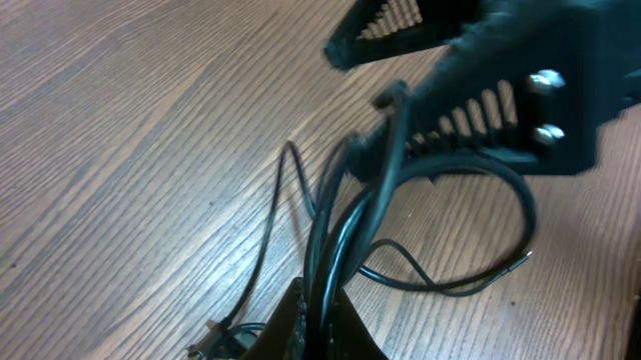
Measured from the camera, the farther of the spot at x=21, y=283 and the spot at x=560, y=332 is the spot at x=560, y=332.
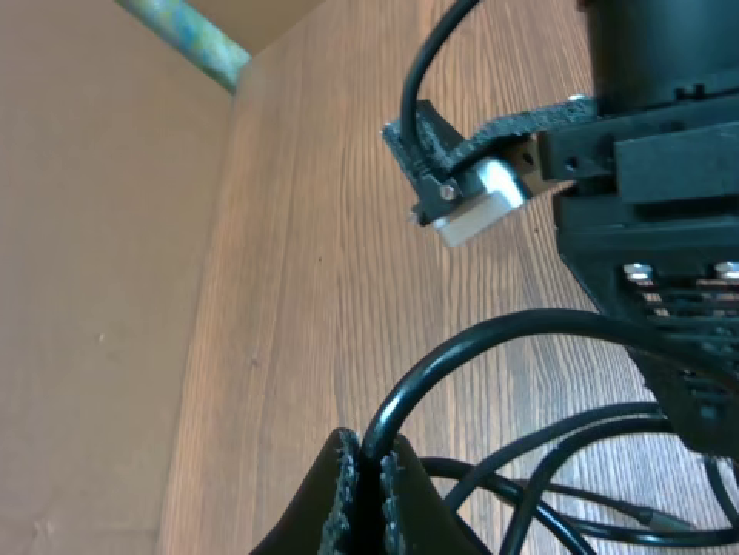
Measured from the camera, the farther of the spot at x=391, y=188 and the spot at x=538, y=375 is the spot at x=391, y=188.
